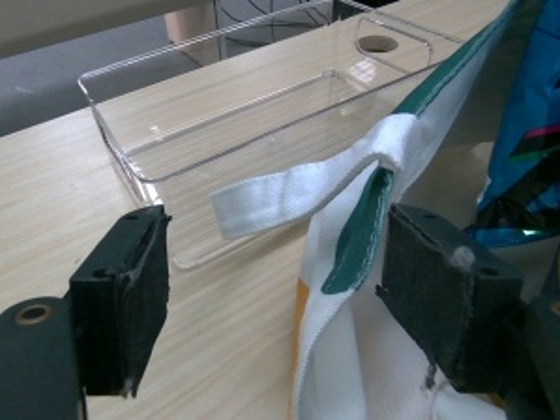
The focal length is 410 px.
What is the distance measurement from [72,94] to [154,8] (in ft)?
1.91

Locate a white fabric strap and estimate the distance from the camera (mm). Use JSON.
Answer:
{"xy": [289, 190], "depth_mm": 167}

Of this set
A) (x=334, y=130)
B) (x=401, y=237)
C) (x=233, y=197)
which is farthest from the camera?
(x=334, y=130)

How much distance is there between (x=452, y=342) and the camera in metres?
0.07

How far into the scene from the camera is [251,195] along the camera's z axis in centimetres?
17.2

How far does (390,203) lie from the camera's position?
113 millimetres

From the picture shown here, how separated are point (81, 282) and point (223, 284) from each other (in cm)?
19.5

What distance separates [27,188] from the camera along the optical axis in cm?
32.4

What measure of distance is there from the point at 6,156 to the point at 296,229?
0.28 metres

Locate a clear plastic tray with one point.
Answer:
(132, 158)

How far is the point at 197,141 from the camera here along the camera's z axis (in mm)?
365

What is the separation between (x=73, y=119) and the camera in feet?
1.30

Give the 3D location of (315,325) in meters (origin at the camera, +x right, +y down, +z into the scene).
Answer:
(0.009, 0.030, 0.107)

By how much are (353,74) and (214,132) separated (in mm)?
170

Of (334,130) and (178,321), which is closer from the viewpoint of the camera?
(178,321)

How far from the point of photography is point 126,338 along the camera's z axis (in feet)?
0.23

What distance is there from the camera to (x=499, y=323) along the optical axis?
0.231 feet

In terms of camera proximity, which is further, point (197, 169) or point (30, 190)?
point (30, 190)

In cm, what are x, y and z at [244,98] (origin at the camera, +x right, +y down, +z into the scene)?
(-3.7, -11.5, 41.5)
